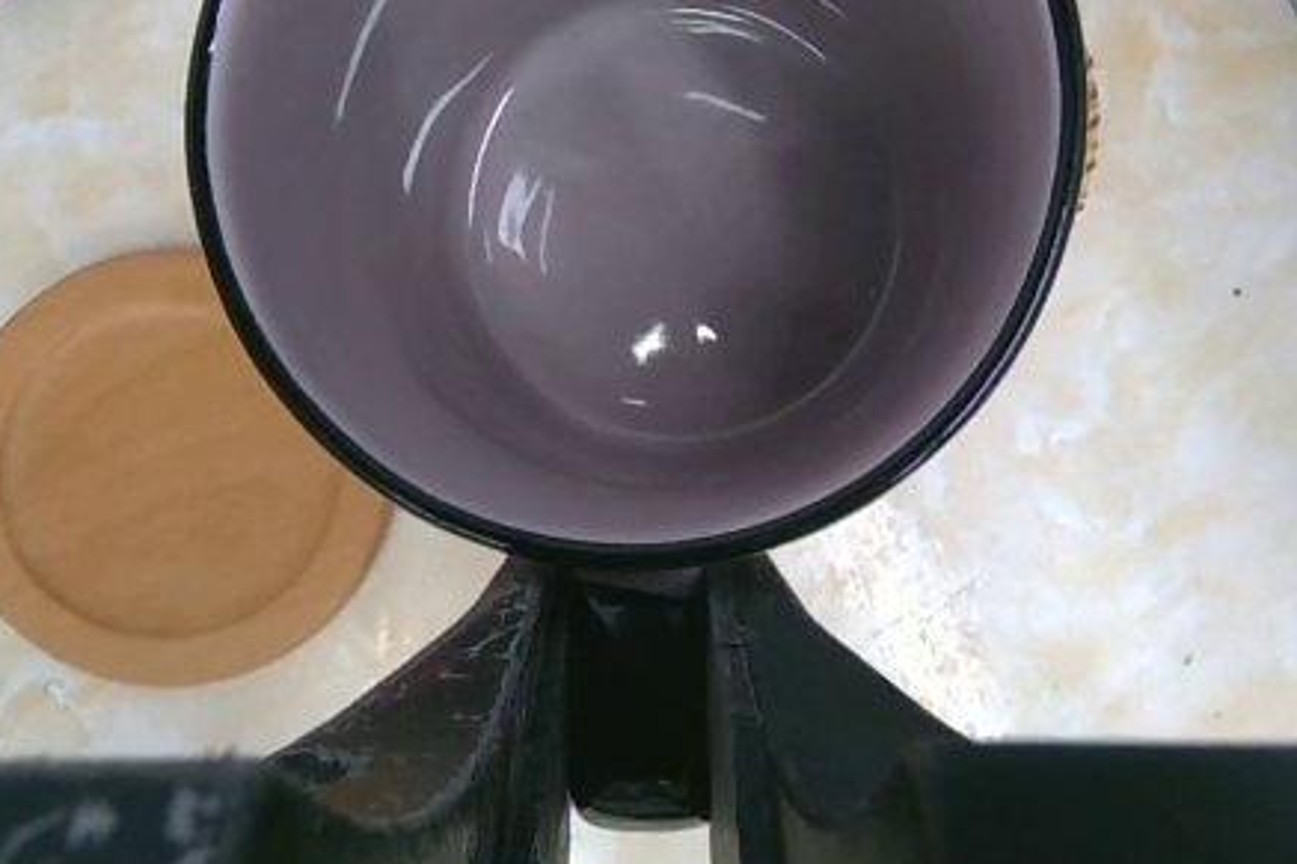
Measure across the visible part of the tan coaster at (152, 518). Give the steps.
Actual size: about 8.8 cm
Edge pixels: (13, 318), (268, 661)
Size in pixels = sqrt((268 - 13)^2 + (661 - 318)^2) = 427 px
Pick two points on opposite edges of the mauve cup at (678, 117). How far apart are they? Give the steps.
Actual size: about 8.9 cm
Edge pixels: (188, 117), (1081, 117)
Size in pixels = 1081 - 188 = 893 px
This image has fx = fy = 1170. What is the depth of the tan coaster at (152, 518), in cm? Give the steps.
Distance from the camera = focal length * actual size / size in pixels = 1170 * 8.8 / 427 = 24.1 cm
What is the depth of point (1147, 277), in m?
0.26
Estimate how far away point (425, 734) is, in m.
0.08
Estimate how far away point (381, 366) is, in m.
0.13
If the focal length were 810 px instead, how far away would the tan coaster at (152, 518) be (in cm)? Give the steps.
Distance from the camera = focal length * actual size / size in pixels = 810 * 8.8 / 427 = 16.7 cm
